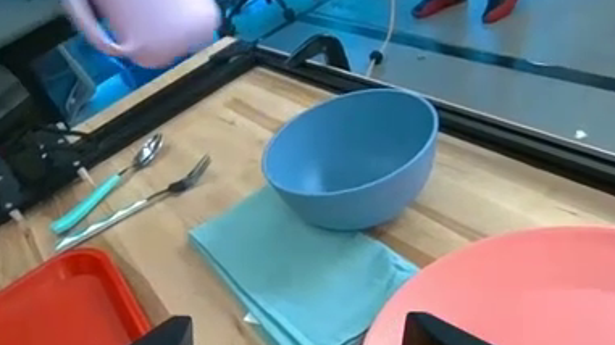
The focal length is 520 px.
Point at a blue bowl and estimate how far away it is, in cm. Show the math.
Pixel: (352, 153)
Endpoints: (298, 214), (416, 95)
Size in pixels = √((416 - 298)² + (214 - 95)²) = 168 px
Actual size ≈ 14.6 cm
Distance = focal length · actual size / size in pixels = 520 · 14.6 / 168 = 45.2 cm
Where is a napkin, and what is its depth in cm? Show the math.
Pixel: (312, 278)
Endpoints: (248, 311), (358, 233)
Size in pixels = √((358 - 248)² + (311 - 233)²) = 135 px
Actual size ≈ 11.4 cm
Distance = focal length · actual size / size in pixels = 520 · 11.4 / 135 = 43.9 cm
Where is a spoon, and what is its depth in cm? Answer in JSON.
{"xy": [150, 147], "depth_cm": 70.3}
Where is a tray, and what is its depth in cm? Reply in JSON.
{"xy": [57, 323], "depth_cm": 50.9}
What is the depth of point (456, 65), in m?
2.358
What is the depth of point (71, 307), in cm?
51.8
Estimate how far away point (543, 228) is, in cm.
35.8
